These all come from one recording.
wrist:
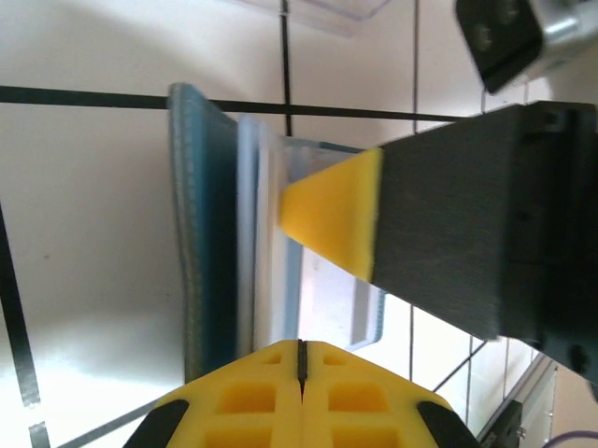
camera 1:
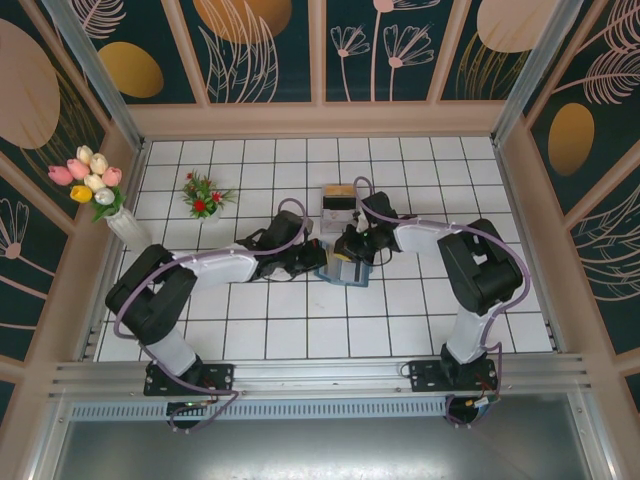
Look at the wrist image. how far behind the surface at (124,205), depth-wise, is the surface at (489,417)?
About 0.268 m.

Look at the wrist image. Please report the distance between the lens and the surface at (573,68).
About 0.120 m.

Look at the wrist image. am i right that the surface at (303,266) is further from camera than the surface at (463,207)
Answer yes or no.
Yes.

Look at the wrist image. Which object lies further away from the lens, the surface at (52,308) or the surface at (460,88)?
The surface at (460,88).

